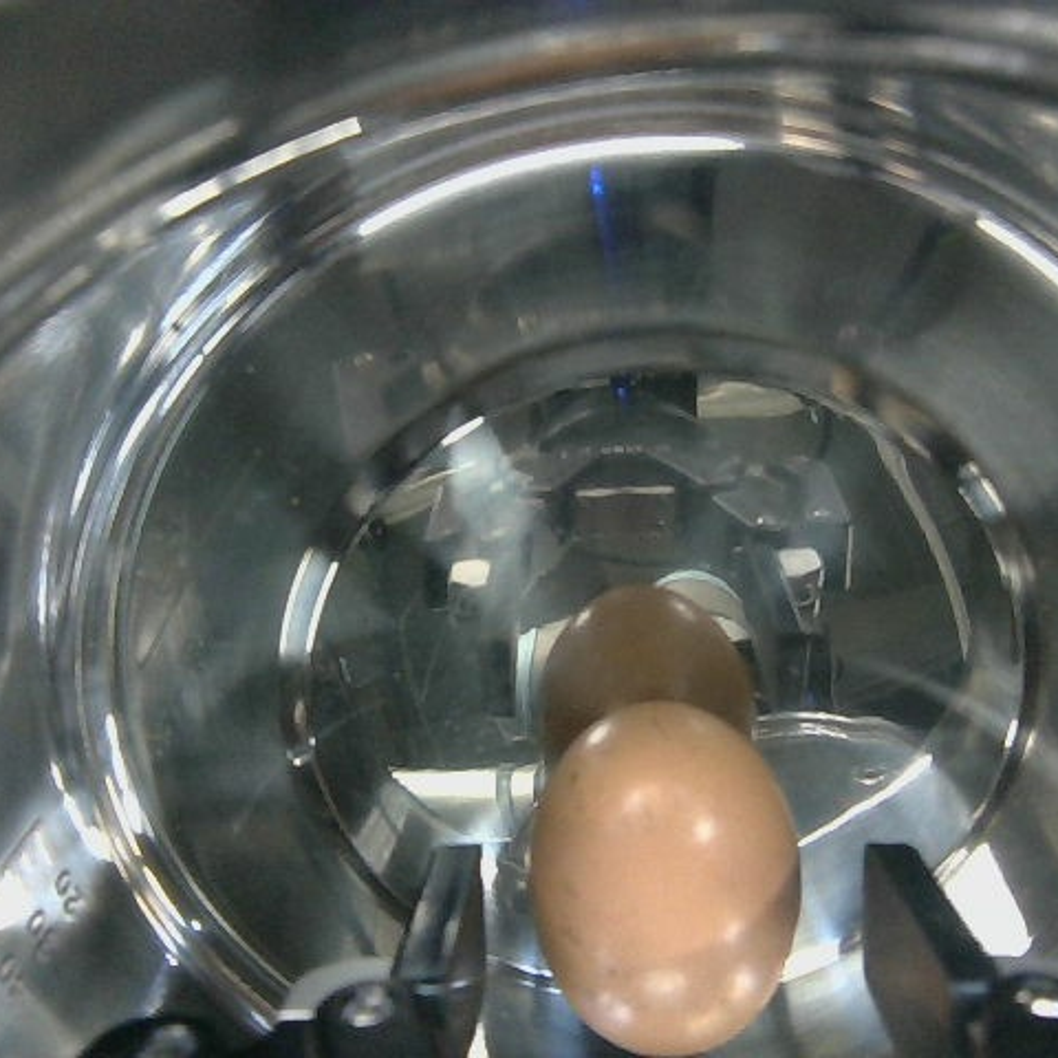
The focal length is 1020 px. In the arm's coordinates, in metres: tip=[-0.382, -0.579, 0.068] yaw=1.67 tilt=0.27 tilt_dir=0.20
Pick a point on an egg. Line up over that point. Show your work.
Egg: at (662, 865)
Going straight down, the gripper lands at: (671, 898)
Gap right in the picture ≈ -0.004 m
Gap up in the picture ≈ 0.023 m
Picture right, in the arm's axes = (cos(yaw), sin(yaw)) = (cos(1.67), sin(1.67)) = (-0.099, 0.995)
Picture up, in the arm's axes = (-sin(yaw), cos(yaw)) = (-0.995, -0.099)
Move = gap right × picture right + gap up × picture up = -0.004 × (-0.099, 0.995) + 0.023 × (-0.995, -0.099) = (-0.022, -0.006) m
Target = tip + move = (-0.382, -0.579) + (-0.022, -0.006) = (-0.404, -0.585) m
Distance to move = √((-0.022)² + (-0.006)²) = 0.023 m
Already lined up (within 0.02 m)? 0.023 ≥ 0.02, so no
